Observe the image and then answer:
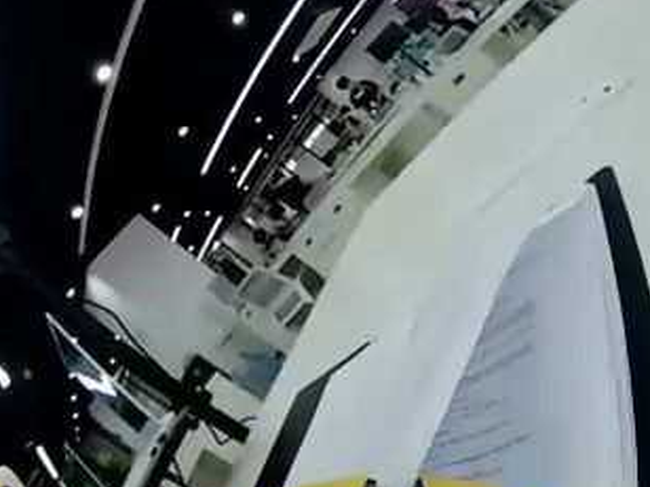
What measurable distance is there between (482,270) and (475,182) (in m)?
0.219

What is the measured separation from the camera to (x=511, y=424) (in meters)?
0.183

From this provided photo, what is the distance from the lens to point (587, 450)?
0.135 m

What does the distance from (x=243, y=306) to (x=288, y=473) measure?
3375mm

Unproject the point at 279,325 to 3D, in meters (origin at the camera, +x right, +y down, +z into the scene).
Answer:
(-0.380, 0.671, 3.637)

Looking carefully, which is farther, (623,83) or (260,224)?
(260,224)

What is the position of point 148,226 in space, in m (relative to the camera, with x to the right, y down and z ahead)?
(-2.119, -0.236, 5.087)

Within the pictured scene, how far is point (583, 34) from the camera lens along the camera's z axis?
1.758 ft

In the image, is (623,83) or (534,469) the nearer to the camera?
(534,469)

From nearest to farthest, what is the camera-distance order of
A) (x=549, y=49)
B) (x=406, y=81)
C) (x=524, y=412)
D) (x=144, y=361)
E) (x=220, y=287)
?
1. (x=524, y=412)
2. (x=549, y=49)
3. (x=144, y=361)
4. (x=220, y=287)
5. (x=406, y=81)

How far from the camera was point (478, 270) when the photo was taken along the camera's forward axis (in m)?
0.342

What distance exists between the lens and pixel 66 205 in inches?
152.22

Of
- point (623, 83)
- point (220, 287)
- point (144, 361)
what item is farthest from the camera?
point (220, 287)

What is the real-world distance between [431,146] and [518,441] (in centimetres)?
90.5

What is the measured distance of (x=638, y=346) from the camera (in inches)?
6.03

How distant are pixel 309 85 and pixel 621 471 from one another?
6.345 m

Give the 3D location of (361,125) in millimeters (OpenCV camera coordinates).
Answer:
(447, -1523, 5602)

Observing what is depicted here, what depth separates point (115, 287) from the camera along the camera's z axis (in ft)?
14.855

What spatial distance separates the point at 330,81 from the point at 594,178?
6.031m

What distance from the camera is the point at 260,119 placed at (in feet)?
19.551

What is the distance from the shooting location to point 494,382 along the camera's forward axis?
218mm

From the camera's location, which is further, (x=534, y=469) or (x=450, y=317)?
(x=450, y=317)

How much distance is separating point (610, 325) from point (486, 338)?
0.310 feet
